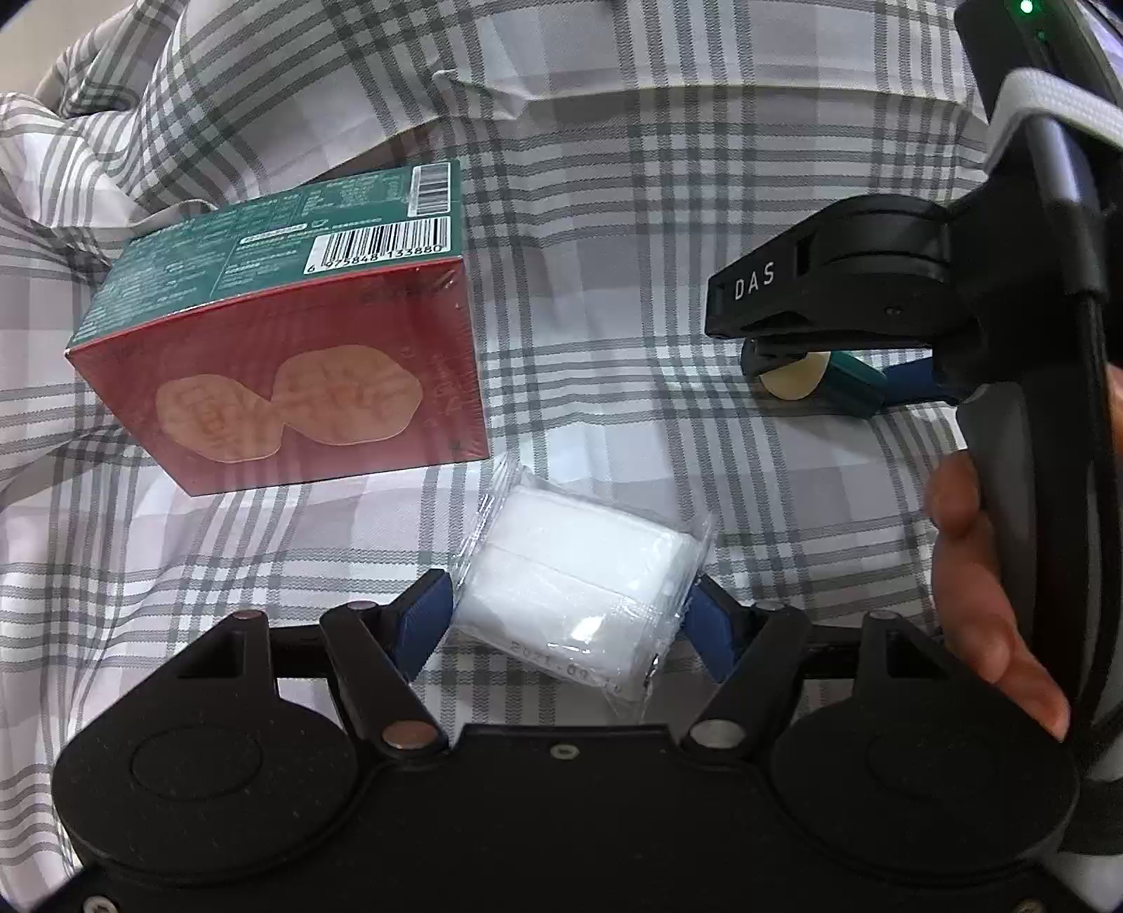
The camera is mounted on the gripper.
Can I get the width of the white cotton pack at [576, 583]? 2.4 inches
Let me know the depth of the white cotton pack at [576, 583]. 5.6 inches
